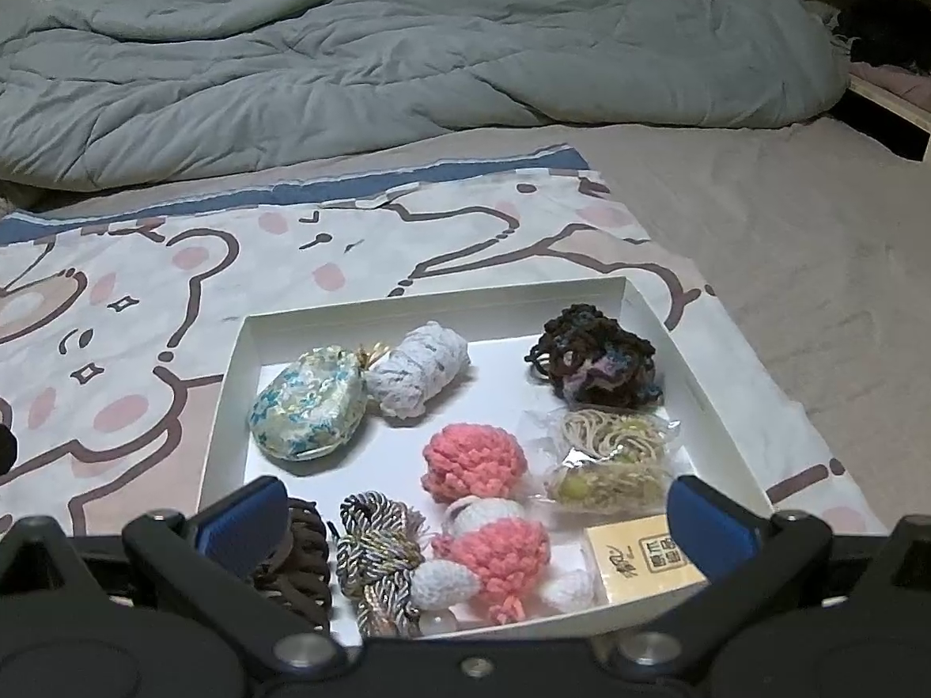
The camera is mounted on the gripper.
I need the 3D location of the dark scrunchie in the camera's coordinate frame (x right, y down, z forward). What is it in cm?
(7.4, 2.1, 39.7)
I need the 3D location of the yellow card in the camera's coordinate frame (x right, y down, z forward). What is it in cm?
(8.8, 12.1, 29.8)
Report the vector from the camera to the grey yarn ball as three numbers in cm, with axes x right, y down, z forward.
(-4.4, 3.0, 40.5)
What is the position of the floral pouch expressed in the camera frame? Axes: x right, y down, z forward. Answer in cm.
(-12.0, 4.6, 38.9)
